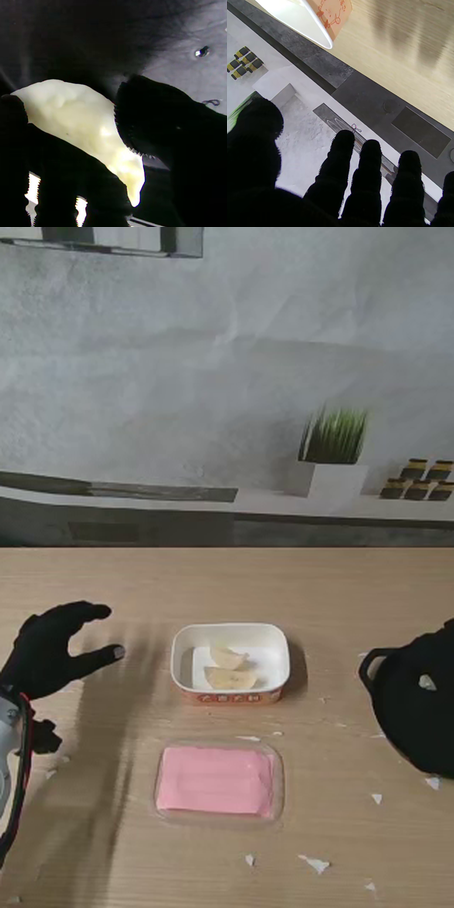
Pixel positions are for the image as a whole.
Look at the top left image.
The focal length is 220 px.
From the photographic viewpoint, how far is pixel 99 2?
0.257 ft

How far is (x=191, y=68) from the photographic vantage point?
0.094 metres

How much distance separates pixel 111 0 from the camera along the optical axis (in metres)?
0.077

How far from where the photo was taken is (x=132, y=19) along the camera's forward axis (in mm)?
82

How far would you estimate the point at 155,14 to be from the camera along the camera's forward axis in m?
0.080

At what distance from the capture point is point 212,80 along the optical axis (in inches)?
3.82

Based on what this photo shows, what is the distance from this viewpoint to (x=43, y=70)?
0.104 meters

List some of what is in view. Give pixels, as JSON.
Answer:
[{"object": "dumpling", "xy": [80, 124]}]

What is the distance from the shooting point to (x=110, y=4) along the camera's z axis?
0.257 feet
